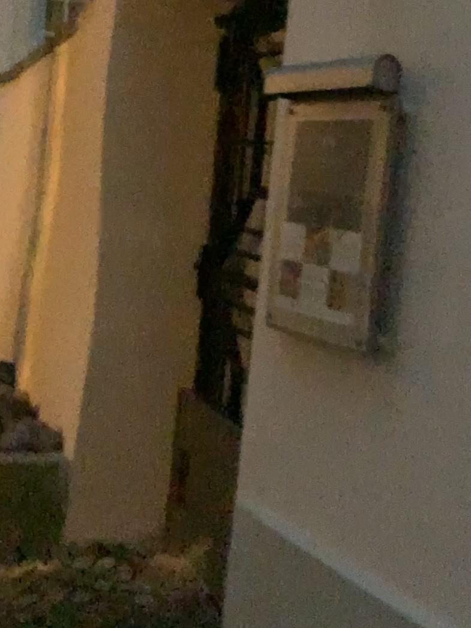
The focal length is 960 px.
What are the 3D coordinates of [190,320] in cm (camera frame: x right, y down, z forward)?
(-17, 2, 371)

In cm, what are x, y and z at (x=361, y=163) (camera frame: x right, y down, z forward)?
(25, -30, 189)

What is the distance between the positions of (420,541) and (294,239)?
2.26 feet

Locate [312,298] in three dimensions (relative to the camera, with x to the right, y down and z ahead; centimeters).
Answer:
(16, -3, 203)

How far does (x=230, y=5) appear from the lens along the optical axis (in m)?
3.51

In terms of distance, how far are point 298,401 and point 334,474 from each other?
195mm

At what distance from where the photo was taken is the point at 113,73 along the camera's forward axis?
11.4 feet

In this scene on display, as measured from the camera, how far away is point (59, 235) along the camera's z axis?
4.32 m

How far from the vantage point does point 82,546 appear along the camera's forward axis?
3695 mm

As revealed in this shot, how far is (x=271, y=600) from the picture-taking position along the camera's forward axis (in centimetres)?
219

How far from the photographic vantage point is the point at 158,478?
3.72 metres

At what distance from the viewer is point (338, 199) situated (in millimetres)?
1953

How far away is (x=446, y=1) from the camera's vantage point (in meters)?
1.75

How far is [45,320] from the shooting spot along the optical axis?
171 inches
